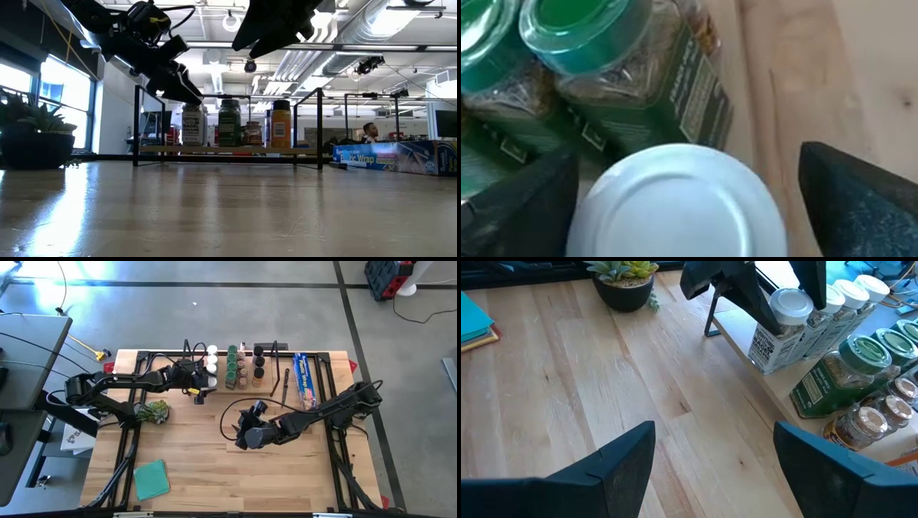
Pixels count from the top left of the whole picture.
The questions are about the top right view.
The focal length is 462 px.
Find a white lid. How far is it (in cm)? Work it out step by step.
Pixel: (618, 251)
Opposite edges: (568, 239), (786, 239)
Size in pixels = 786 − 568 = 218 px
True size ≈ 4.1 cm
Depth = focal length × true size / size in pixels = 462 × 4.1 / 218 = 8.7 cm
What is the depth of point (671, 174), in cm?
8.8
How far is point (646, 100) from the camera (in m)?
0.156
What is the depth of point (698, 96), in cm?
18.5
